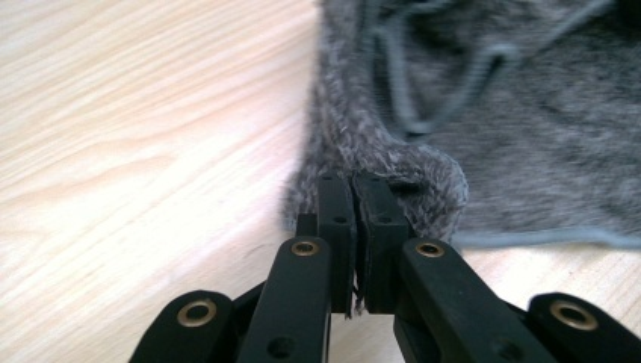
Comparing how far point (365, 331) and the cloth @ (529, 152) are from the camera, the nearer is point (365, 331).
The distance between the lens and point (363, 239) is eight centimetres.
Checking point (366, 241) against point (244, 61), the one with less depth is point (366, 241).
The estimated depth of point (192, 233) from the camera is thirteen centimetres.
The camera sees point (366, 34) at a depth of seventeen centimetres.
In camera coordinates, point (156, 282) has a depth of thirteen centimetres.
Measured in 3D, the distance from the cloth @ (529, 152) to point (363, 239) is eleven centimetres.
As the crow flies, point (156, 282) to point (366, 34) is fifteen centimetres.
